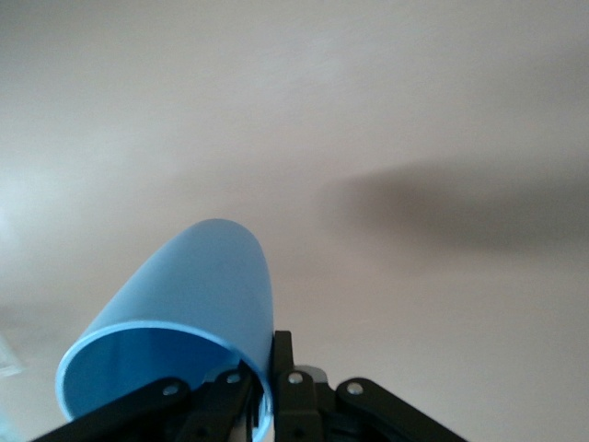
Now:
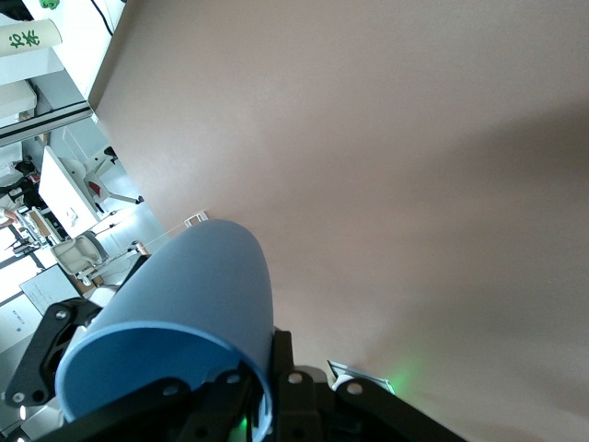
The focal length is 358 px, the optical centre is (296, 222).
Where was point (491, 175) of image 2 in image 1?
hidden
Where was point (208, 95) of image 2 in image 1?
out of view
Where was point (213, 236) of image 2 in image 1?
moved
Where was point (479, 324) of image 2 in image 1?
hidden
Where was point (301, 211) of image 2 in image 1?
[60, 318]
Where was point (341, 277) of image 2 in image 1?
hidden
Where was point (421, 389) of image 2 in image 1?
out of view
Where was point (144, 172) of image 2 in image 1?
out of view
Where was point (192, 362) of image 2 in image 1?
moved
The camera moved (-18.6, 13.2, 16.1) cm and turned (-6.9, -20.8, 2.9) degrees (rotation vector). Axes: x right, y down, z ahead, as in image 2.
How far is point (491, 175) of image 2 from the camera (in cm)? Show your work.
Match in image 1: hidden, so can't triangulate
Estimated depth ≈ 39.5 cm
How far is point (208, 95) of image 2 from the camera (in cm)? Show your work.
Match in image 1: out of view, so can't triangulate
Estimated depth ≈ 67.7 cm
